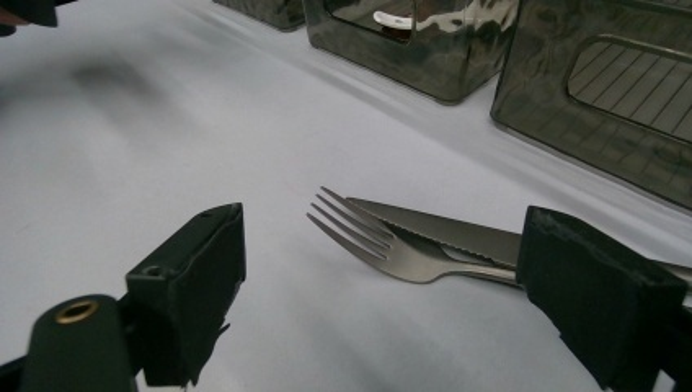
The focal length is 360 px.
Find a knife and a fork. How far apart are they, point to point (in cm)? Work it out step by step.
Knife: at (487, 242), depth ≈ 15.0 cm
Fork: at (400, 253), depth ≈ 15.6 cm
Offset in the image plane ≈ 3.6 cm
Depth offset = 15.6 − 15.0 = 0.6 cm
Distance = √(offset in the image plane² + depth offset²) = √(3.6² + 0.6²) = 3.6 cm
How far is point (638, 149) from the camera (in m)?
0.156
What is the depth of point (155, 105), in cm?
26.5
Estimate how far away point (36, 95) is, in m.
0.296
